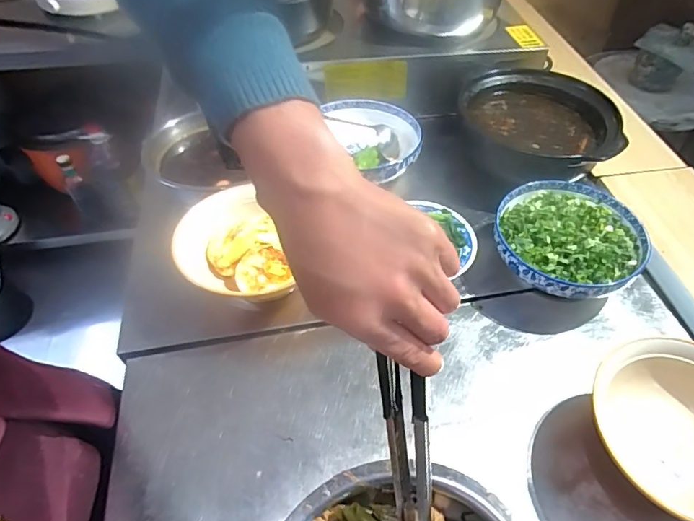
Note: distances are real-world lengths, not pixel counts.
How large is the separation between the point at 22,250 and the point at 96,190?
13.99 inches

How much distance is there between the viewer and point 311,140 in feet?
0.902

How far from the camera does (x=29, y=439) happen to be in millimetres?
456

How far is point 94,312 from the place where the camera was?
1.627 metres

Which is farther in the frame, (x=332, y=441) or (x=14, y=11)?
(x=14, y=11)

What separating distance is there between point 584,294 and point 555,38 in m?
0.844

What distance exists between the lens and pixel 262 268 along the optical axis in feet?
2.124

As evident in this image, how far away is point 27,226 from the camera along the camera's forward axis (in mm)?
1704

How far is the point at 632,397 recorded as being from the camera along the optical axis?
508 millimetres

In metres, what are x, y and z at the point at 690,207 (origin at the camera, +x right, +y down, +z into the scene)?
(0.598, -0.092, 0.755)

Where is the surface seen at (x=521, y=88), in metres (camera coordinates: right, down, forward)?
(0.346, -0.335, 0.904)

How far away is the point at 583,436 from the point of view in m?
0.522

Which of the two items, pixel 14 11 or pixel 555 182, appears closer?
pixel 555 182

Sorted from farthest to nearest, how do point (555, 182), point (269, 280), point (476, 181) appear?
point (476, 181) → point (555, 182) → point (269, 280)

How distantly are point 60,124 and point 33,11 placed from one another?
323 mm

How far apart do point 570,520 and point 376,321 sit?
1.278 ft

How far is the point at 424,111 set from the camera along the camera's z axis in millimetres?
975

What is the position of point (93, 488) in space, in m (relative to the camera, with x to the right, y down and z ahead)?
(-0.288, 0.264, 0.553)

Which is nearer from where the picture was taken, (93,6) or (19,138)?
(93,6)

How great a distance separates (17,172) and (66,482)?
5.360ft

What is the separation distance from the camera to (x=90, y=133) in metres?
1.409

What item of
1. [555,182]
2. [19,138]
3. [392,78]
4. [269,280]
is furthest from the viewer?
[19,138]

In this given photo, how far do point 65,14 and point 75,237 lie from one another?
2.154 ft
